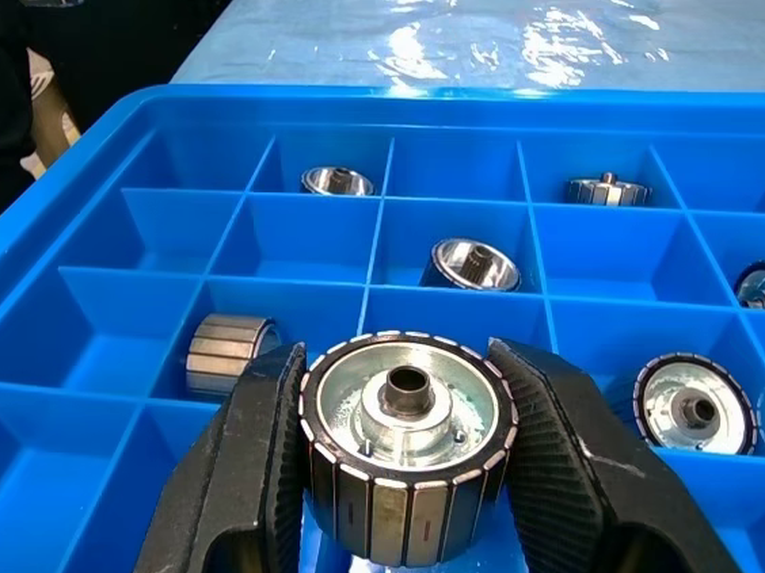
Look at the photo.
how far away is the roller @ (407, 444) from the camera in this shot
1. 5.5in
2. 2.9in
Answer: 2
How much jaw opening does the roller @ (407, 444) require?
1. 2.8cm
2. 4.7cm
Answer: 1
